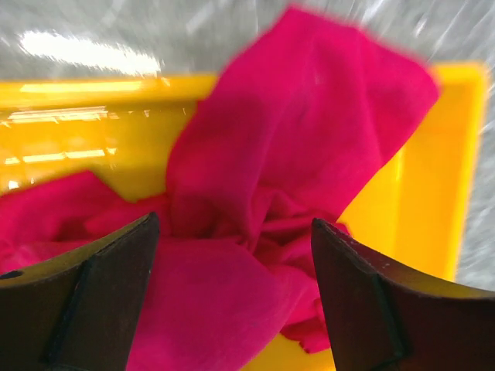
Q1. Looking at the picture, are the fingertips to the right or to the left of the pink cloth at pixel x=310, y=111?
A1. left

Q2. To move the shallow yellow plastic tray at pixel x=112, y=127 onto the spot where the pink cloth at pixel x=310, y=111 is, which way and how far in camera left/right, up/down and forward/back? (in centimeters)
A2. right 13.2; up 0.5; back 2.5

